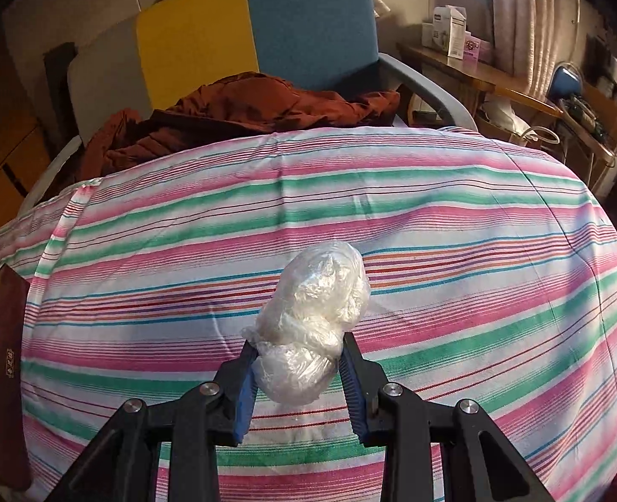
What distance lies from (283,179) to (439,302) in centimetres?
18.1

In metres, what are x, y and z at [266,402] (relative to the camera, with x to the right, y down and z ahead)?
(-0.025, 0.090, 0.135)

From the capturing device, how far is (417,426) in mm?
58

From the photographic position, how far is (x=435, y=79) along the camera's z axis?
2.176 ft

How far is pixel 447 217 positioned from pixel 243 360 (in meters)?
0.207

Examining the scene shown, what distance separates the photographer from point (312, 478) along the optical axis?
0.343ft

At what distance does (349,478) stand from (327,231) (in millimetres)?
178

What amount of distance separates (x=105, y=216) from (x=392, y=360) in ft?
1.121

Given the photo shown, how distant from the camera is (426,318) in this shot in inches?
6.34

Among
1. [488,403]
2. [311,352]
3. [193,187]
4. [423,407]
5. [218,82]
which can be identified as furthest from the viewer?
[218,82]

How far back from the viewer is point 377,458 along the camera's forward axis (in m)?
0.109

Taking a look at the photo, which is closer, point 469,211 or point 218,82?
point 469,211

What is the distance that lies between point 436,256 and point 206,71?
2.692 ft

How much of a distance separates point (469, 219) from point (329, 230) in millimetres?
136

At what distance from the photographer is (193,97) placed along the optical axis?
0.387m

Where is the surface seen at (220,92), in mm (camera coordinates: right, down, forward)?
(-151, -286, 384)

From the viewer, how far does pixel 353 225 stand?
0.699 ft

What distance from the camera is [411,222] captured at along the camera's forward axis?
0.209 meters

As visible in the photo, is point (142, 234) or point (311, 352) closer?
point (311, 352)

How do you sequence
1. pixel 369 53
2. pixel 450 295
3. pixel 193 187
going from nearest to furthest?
pixel 450 295, pixel 193 187, pixel 369 53

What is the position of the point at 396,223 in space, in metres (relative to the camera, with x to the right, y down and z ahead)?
(0.074, -0.024, 0.210)

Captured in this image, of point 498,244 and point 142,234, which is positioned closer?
point 498,244

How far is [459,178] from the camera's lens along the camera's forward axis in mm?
246
